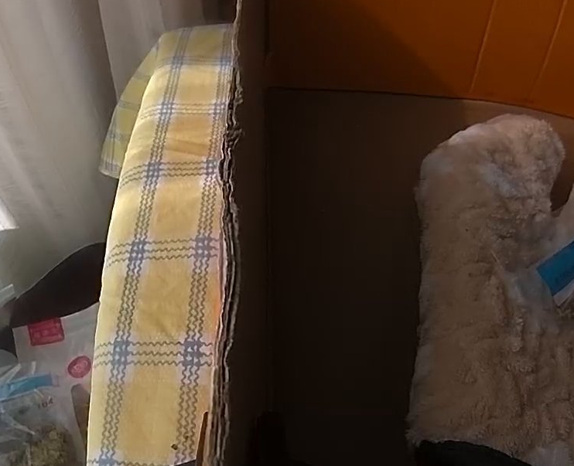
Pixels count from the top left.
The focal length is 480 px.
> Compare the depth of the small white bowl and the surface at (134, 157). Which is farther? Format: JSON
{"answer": null}
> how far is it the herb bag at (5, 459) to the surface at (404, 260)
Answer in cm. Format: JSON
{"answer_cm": 39.1}
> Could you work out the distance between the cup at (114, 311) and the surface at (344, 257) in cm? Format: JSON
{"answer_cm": null}
